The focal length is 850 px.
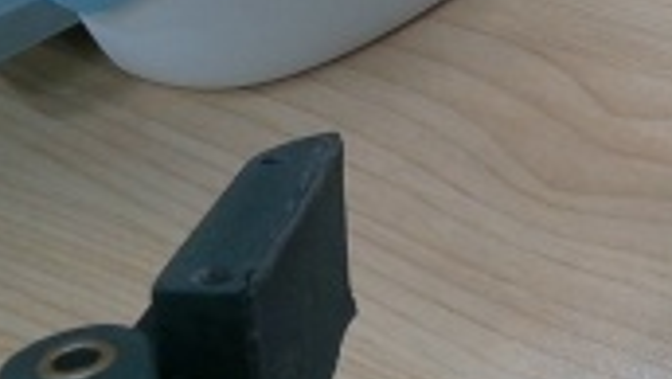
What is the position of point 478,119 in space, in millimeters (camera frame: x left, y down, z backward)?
(-33, -16, -191)

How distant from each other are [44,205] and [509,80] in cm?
11.0

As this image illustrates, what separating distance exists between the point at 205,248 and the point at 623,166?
0.386 ft

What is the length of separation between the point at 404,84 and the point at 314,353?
0.408ft

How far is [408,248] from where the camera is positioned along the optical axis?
174mm

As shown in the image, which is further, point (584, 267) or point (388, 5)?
point (388, 5)

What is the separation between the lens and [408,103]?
0.656 feet

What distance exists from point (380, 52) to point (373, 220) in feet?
0.174

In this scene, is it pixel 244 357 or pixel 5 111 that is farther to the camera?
pixel 5 111

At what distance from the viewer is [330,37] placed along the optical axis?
0.205 m

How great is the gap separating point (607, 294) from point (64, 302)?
110 mm

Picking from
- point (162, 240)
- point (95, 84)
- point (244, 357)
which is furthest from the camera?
point (95, 84)

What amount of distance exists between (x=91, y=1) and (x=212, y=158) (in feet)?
0.139

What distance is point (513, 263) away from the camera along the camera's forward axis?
0.540 feet

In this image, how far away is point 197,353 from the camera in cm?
7.4

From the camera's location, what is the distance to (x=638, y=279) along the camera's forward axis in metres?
0.155

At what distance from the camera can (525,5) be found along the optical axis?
0.213 metres

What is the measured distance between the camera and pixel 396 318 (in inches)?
6.44

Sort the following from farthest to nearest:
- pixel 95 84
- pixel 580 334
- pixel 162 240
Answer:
pixel 95 84 → pixel 162 240 → pixel 580 334

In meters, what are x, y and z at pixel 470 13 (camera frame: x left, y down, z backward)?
(-0.035, -0.046, -0.216)

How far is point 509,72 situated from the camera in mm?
199

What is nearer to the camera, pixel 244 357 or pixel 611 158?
pixel 244 357

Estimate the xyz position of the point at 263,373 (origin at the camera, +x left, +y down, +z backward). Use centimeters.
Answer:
(0.6, 1.5, -7.4)
